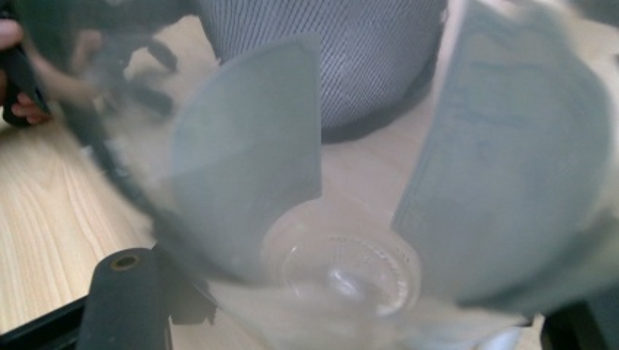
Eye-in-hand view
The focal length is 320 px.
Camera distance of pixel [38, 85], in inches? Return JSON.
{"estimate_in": 9.8}
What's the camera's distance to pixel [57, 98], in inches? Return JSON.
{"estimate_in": 10.2}
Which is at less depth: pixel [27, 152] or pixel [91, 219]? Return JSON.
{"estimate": "pixel [91, 219]"}
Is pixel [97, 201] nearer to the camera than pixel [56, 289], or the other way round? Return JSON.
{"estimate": "pixel [56, 289]"}
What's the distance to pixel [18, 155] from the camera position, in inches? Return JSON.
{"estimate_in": 11.5}
